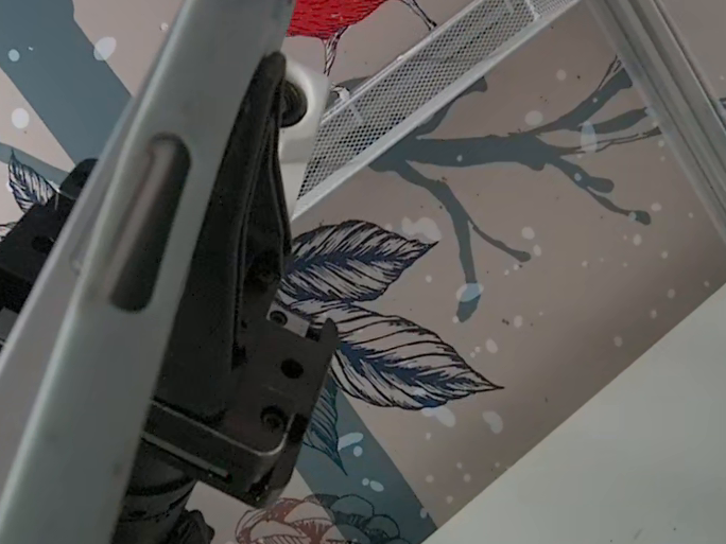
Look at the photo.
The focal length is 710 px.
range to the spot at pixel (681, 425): 616 mm
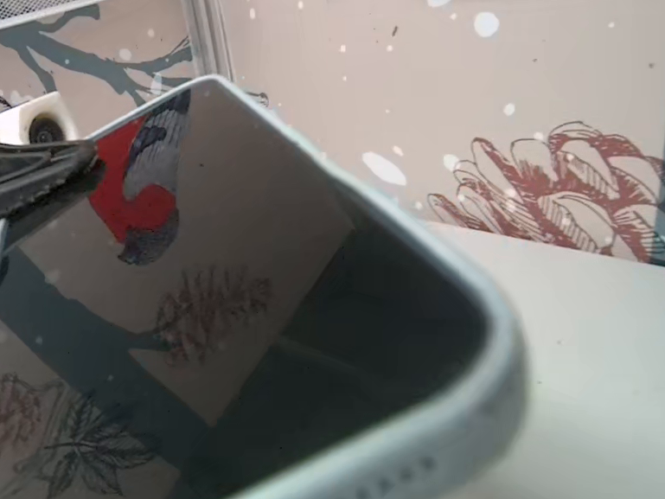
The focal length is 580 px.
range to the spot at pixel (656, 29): 570 mm
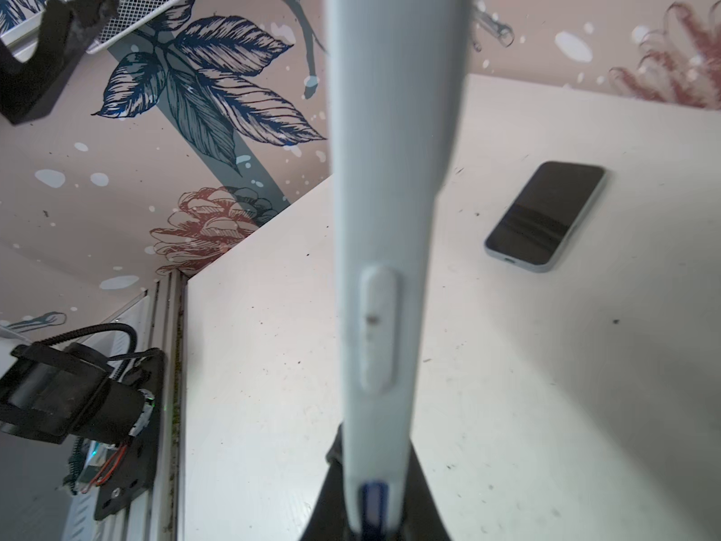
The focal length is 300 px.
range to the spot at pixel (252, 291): 498 mm
